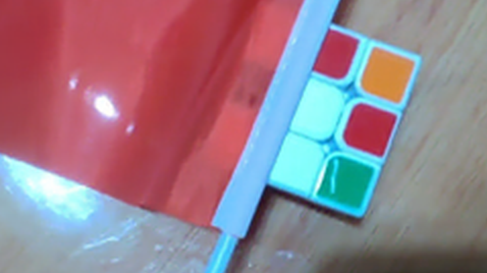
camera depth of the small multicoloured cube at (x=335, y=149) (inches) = 11.6
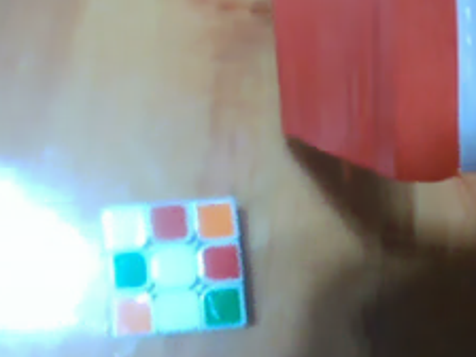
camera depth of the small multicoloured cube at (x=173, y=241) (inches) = 15.5
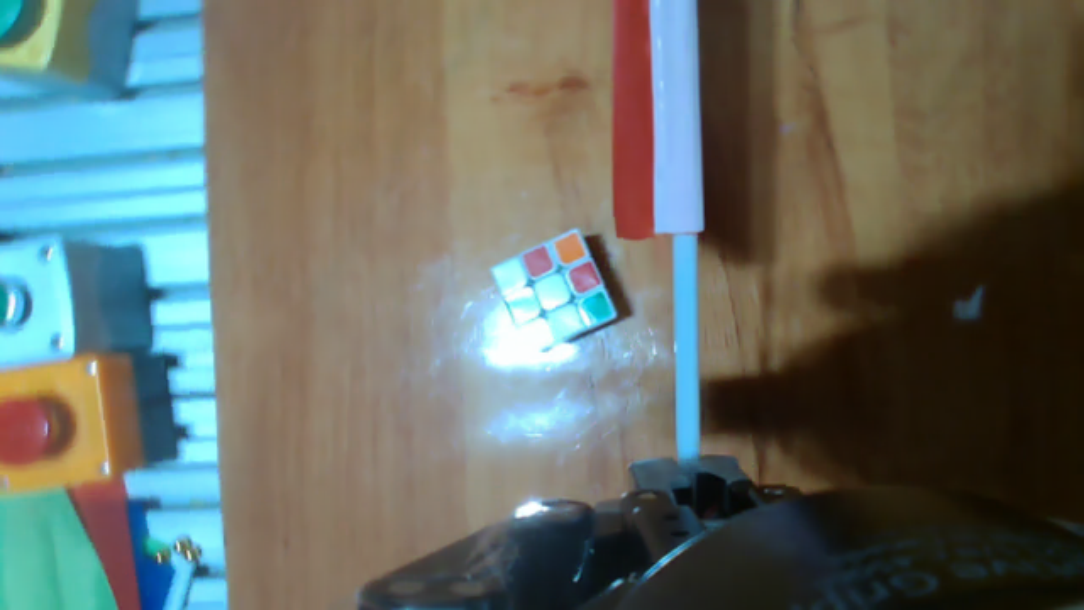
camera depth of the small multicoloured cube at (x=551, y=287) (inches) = 16.8
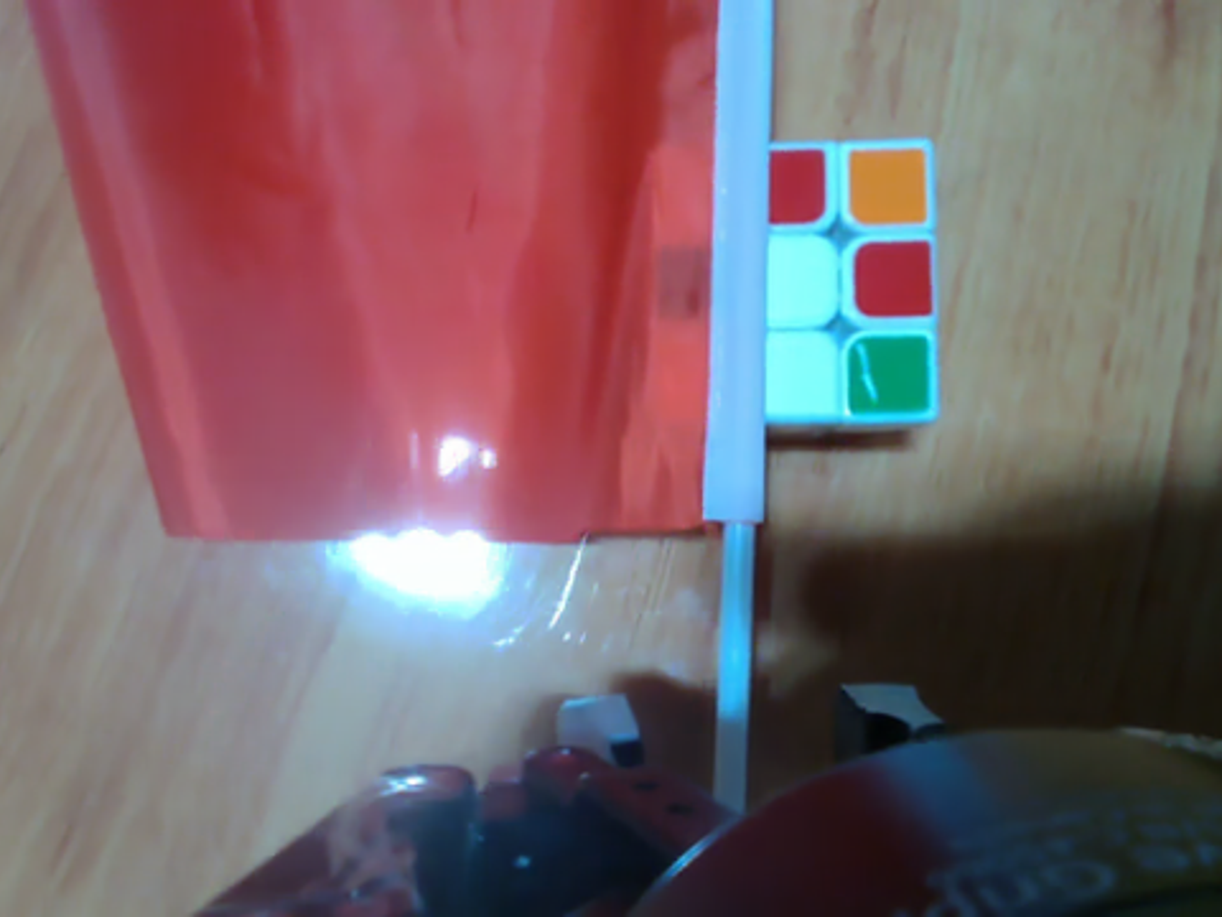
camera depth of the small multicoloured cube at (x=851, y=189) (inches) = 8.8
